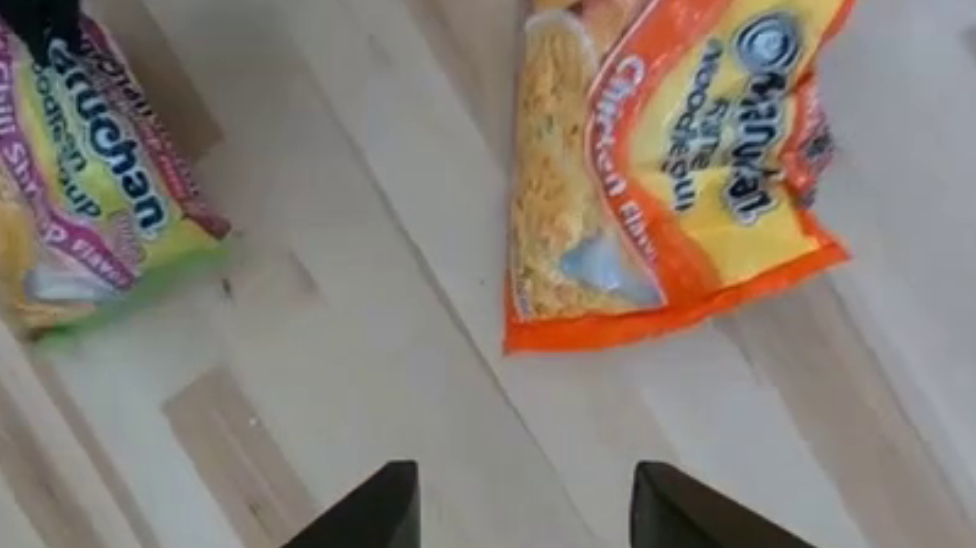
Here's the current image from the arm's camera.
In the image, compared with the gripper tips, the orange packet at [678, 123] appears higher.
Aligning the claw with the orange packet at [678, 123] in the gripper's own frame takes 5.9 centimetres to the right and 4.0 centimetres up.
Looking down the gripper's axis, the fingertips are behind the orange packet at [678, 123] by 15.9 centimetres.
